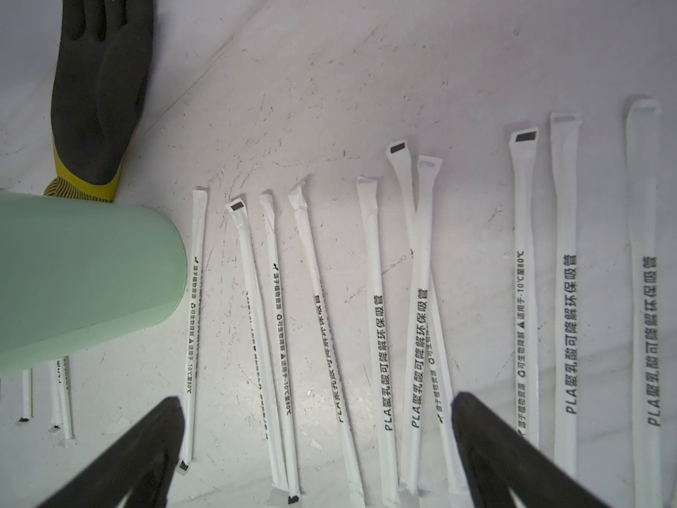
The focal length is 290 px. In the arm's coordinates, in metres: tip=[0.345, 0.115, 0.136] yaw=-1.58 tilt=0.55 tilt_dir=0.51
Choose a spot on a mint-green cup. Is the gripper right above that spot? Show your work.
Mint-green cup: at (42, 276)
Spot straight below the gripper: (363, 324)
Error right in the picture ≈ -0.156 m
Error up in the picture ≈ 0.036 m
Picture right, in the arm's axes = (cos(yaw), sin(yaw)) = (cos(-1.58), sin(-1.58)) = (-0.009, -1.000)
Picture up, in the arm's axes = (-sin(yaw), cos(yaw)) = (1.000, -0.009)
Move = error right * picture right + error up * picture up = -0.156 * (-0.009, -1.000) + 0.036 * (1.000, -0.009) = (0.037, 0.156) m
New position = tip + move = (0.345, 0.115) + (0.037, 0.156) = (0.382, 0.271) m
Length of the move = sqrt(0.037^2 + 0.156^2) = 0.160 m
Lined up (within 0.02 m)? 0.160 >= 0.02, so no
